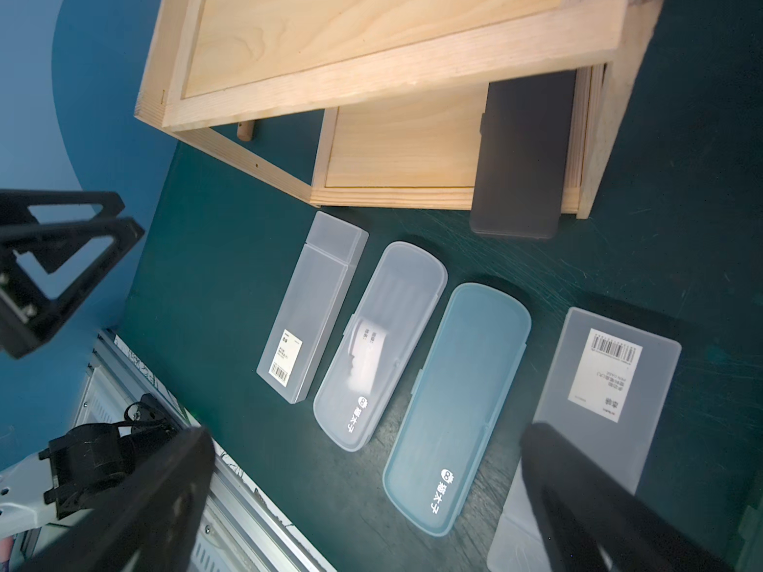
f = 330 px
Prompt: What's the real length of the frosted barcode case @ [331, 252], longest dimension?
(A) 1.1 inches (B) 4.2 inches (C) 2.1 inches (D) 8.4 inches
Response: D

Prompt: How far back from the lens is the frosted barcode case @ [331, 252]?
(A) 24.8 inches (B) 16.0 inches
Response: B

